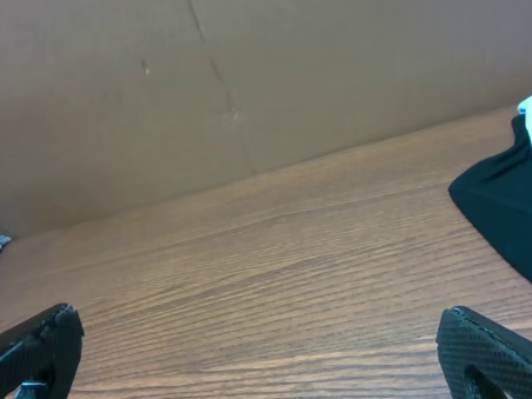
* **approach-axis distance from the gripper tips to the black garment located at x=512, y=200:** 0.252 meters
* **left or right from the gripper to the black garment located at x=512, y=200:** right
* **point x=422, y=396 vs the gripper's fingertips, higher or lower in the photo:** lower
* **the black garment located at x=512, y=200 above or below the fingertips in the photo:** above
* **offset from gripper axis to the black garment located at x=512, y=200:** right 0.240 meters, down 0.092 meters
